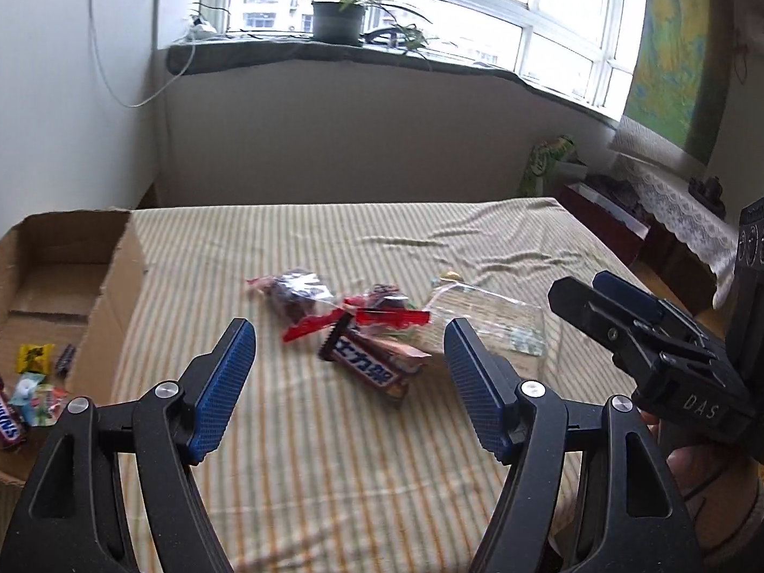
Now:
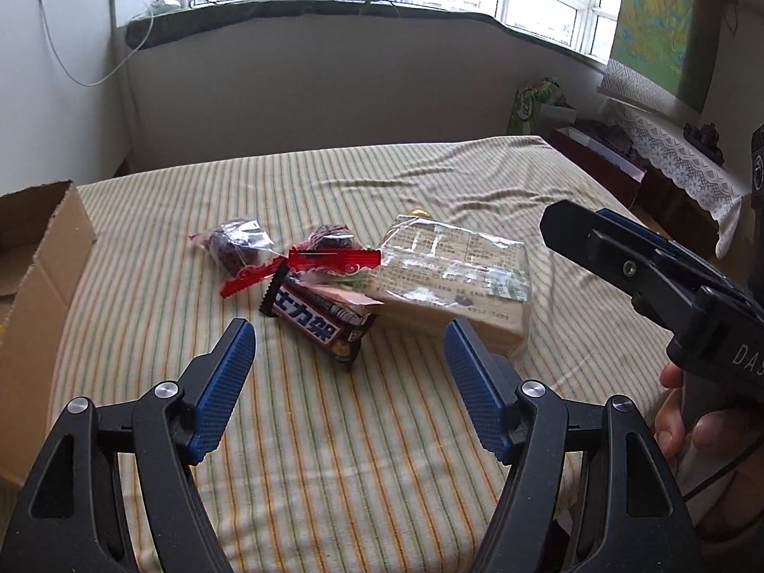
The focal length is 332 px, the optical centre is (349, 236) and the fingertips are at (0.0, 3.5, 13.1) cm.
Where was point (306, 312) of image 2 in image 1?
[366, 360]
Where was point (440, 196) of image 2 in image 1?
[467, 257]
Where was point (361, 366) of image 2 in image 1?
[407, 405]
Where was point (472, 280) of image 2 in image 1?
[500, 338]
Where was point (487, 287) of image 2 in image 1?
[512, 344]
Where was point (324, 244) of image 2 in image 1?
[385, 304]
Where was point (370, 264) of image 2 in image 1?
[420, 322]
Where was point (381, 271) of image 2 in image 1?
[428, 328]
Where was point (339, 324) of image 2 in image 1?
[396, 371]
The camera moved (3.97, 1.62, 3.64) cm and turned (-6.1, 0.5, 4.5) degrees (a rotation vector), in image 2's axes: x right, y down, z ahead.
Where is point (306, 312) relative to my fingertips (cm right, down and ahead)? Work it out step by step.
In image 1: (366, 360)
Lens distortion: small
Without the rotation = (366, 360) rotated by (6.1, -0.5, -4.5) degrees = (371, 320)
Disparity in x = 371 − 306 = 65 px
Pixels from centre = 371 − 349 = 22 px
Depth = (focal length × move right − pixels from centre × move ahead) ÷ disparity = (332 × 3.97 − 22 × 3.64) ÷ 65 = (1318.04 − 80.08) ÷ 65 = 1237.96 ÷ 65 = 19.0 cm
Right of the camera = (x − centre x) × depth ÷ focal length = (306 − 349) × 19.0 ÷ 332 = -2.5 cm
Down from the camera = (y − centre y) × depth ÷ focal length = (312 − 236) × 19.0 ÷ 332 = 4.3 cm
From the fingertips = (right, down, depth) − fingertips = (-2.5, 4.3, 19.0) − (0.0, 3.5, 13.1) = (-2.5, 0.8, 5.9) cm
Between the fingers? no
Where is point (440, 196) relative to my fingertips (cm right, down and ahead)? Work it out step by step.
In image 1: (467, 257)
Lens distortion: too large to triangulate
Estimated depth ≈ 32.9 cm
Right of the camera ≈ 9.3 cm
Down from the camera ≈ -4.1 cm
From the fingertips = (right, down, depth) − fingertips = (9.3, -4.1, 32.9) − (0.0, 3.5, 13.1) = (9.3, -7.6, 19.8) cm
Between the fingers? no
